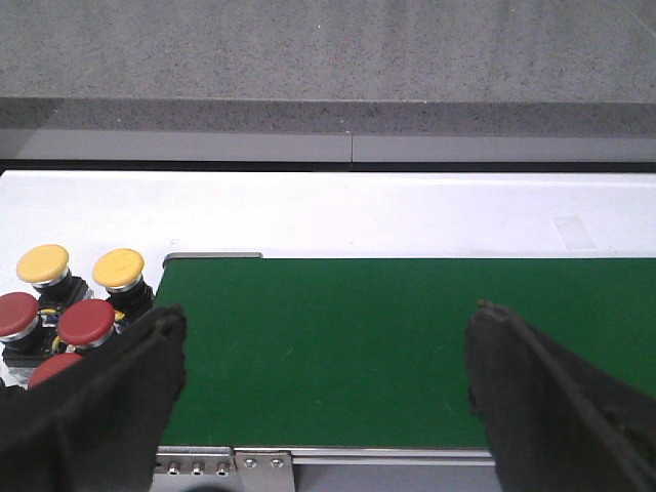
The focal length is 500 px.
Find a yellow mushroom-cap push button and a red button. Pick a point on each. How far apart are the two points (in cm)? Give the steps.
Yellow mushroom-cap push button: pixel (117, 271), depth ~ 38.8 cm
Red button: pixel (87, 320), depth ~ 35.4 cm
Offset across the image ~ 3.2 cm
Depth offset = 38.8 - 35.4 = 3.4 cm
Distance = sqrt(offset across the image**2 + depth offset**2) = sqrt(3.2**2 + 3.4**2) = 4.7 cm
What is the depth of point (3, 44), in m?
0.630
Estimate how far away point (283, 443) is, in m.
0.296
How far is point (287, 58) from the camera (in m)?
0.596
